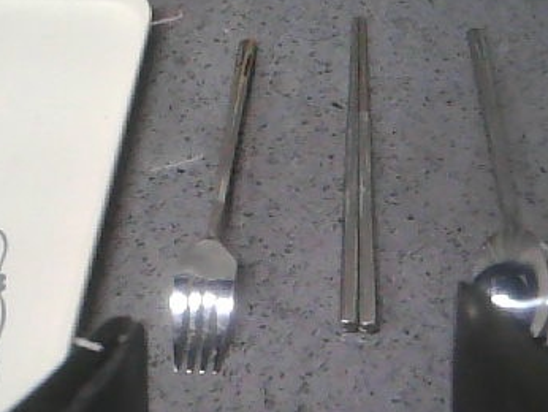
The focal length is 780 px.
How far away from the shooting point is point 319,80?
389 mm

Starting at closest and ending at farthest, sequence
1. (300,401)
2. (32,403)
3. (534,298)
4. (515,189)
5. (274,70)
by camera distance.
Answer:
(32,403)
(300,401)
(534,298)
(515,189)
(274,70)

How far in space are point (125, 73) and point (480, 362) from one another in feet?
1.039

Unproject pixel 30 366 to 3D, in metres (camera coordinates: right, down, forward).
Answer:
(-0.090, 0.059, 0.296)

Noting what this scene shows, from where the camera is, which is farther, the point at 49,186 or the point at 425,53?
the point at 425,53

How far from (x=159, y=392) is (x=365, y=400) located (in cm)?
7.5

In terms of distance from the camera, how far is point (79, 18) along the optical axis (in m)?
0.418

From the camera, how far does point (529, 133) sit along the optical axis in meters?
0.363

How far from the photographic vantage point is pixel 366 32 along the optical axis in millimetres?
410

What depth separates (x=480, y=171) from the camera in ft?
1.148

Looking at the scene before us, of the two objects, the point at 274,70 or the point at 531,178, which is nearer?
the point at 531,178

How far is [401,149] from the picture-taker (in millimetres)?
359

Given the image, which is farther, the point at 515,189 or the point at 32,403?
the point at 515,189

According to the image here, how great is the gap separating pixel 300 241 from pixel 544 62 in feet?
0.546

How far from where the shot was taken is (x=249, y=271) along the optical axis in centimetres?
32.1

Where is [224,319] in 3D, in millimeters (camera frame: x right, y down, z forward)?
(-19, 44, 308)

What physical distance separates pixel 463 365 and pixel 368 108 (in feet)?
0.889

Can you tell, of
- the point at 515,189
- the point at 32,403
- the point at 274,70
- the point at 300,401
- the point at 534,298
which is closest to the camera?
the point at 32,403

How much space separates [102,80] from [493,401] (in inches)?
12.74

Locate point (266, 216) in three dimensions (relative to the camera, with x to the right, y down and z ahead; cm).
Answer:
(-0.3, 0.4, 33.8)

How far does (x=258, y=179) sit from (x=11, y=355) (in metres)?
0.124

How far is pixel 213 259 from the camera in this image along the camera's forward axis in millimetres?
326

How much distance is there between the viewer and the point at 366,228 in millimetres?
332
